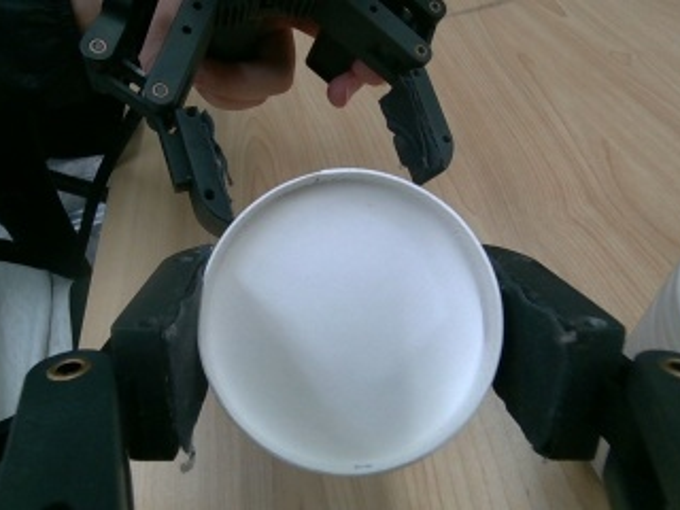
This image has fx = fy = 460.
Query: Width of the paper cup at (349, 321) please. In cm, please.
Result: Roughly 5.2 cm.
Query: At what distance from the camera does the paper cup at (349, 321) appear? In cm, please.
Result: Roughly 8.0 cm.
